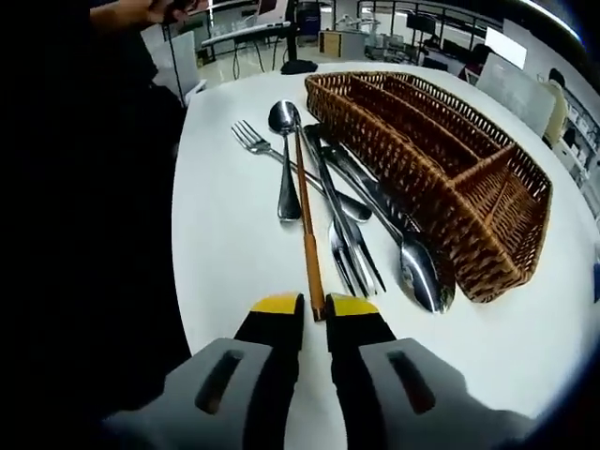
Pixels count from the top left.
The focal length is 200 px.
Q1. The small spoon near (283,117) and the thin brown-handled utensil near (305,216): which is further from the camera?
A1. The small spoon.

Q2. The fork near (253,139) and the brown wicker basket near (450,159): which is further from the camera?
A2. The fork.

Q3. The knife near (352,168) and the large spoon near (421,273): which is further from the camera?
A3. The knife.

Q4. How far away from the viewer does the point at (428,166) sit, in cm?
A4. 12.4 centimetres.

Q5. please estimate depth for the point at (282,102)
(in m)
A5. 0.245 metres.

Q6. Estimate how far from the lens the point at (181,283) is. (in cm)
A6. 12.3 centimetres.

